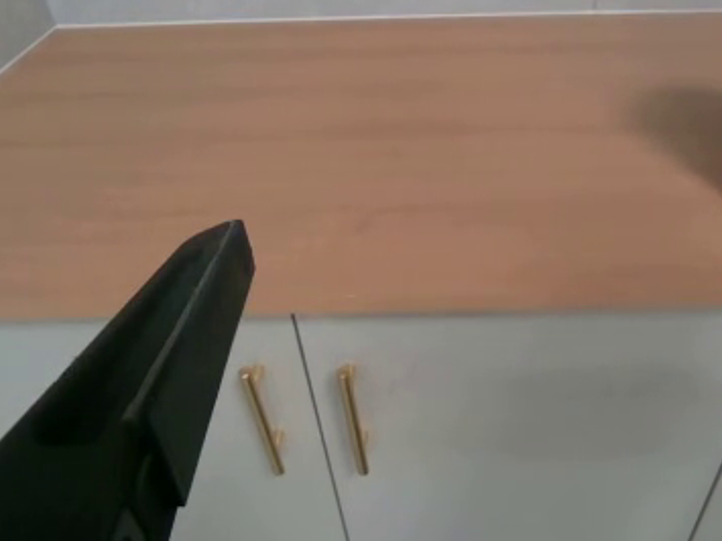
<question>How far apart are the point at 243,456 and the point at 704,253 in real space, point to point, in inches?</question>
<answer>Roughly 18.6 inches</answer>
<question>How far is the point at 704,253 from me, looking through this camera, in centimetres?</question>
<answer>Roughly 49.3 centimetres</answer>
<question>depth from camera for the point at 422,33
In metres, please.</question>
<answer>Roughly 0.918 metres</answer>
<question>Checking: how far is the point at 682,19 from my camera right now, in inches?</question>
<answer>Roughly 35.0 inches</answer>
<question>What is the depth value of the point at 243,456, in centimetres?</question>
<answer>Roughly 68.4 centimetres</answer>
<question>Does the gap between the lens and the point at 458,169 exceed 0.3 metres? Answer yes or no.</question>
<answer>Yes</answer>
